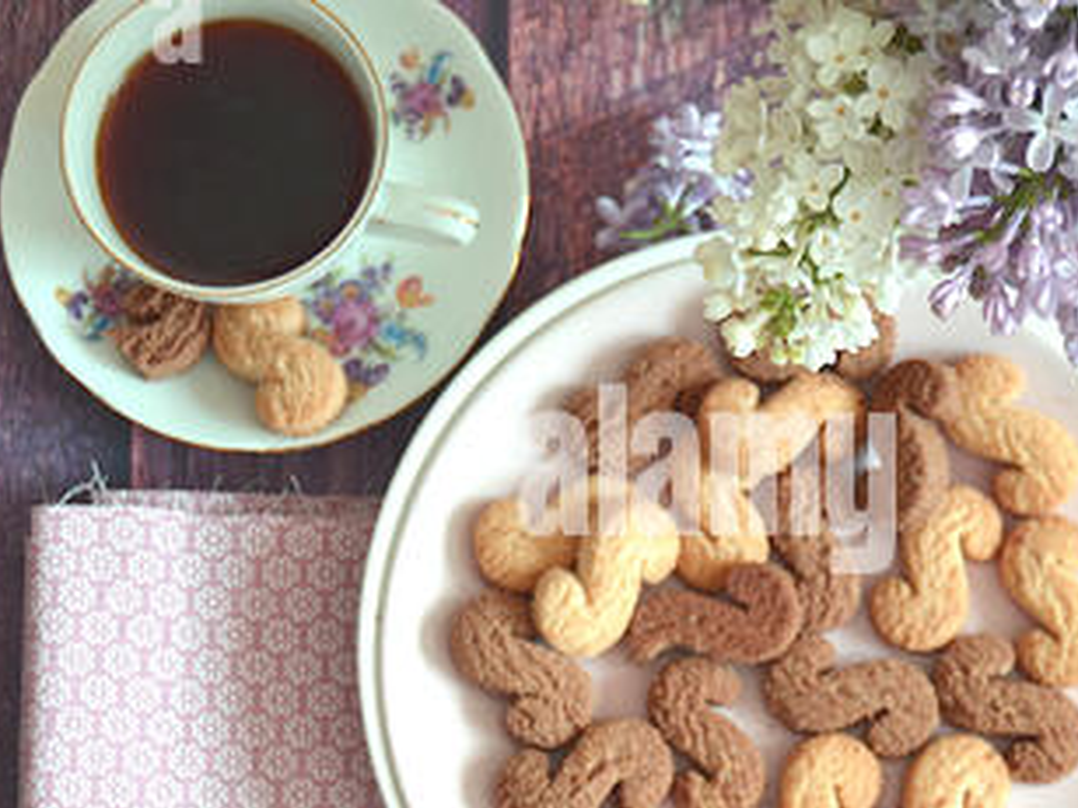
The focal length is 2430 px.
**Question:** Width of the cocoa cookie at (722, 620) please.
A. 4.7 centimetres B. 9.6 centimetres C. 19.5 centimetres D. 2.3 centimetres
**Answer:** D. 2.3 centimetres

**Question:** Camera-to-pink patterned napkin range?
A. 67.5 centimetres B. 323.8 centimetres C. 147.8 centimetres
**Answer:** A. 67.5 centimetres

**Question:** how long is the cocoa cookie at (722, 620) actually, not in the image
A. 8.1 centimetres B. 2.9 centimetres C. 4.9 centimetres D. 1.8 centimetres
**Answer:** C. 4.9 centimetres

**Question:** please estimate depth for the pile of cookies at (792, 655)
A. 66.9 centimetres B. 26.9 centimetres C. 42.4 centimetres D. 17.0 centimetres
**Answer:** A. 66.9 centimetres

**Question:** The cocoa cookie at (722, 620) is how far from the camera?
A. 66.6 centimetres B. 142.6 centimetres C. 305.3 centimetres
**Answer:** A. 66.6 centimetres

